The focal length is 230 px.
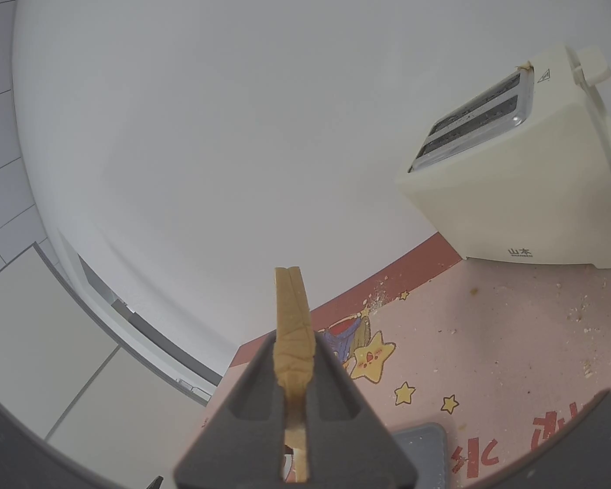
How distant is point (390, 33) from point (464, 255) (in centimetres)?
32.0

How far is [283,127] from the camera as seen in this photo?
0.346 m

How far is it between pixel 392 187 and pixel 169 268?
81.0cm

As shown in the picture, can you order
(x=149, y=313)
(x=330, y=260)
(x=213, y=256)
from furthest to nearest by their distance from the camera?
(x=149, y=313) → (x=213, y=256) → (x=330, y=260)

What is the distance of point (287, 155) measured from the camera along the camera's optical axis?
377 millimetres

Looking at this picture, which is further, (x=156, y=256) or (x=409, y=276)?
(x=156, y=256)

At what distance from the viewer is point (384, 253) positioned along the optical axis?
1.456 ft

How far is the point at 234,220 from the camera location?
51.5 centimetres

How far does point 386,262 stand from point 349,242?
87 mm

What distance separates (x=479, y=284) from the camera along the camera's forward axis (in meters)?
0.245

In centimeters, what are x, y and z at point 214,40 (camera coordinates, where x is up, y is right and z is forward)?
(34.2, -15.5, 27.5)

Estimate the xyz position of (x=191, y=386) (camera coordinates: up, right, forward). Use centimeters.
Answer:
(-178.8, -136.9, 239.8)

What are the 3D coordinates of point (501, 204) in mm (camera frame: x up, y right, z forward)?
(30, 174, 162)

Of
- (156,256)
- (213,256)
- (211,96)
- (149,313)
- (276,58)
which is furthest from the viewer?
(149,313)

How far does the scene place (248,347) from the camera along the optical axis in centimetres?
86.6

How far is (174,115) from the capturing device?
38.6cm

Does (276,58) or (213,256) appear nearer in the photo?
(276,58)

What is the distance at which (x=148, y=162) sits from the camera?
49.3 centimetres

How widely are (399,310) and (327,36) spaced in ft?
1.408

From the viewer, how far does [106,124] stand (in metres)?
0.458

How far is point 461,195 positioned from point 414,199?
6.8 cm

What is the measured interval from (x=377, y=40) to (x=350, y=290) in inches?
19.09

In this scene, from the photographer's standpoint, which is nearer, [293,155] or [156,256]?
[293,155]
